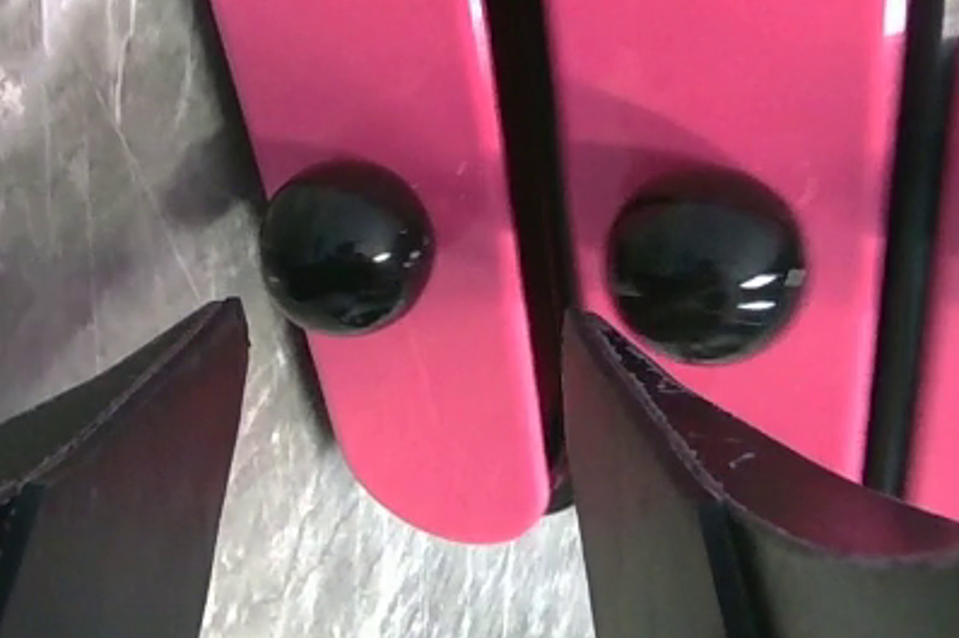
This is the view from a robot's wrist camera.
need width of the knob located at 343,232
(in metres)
0.028 metres
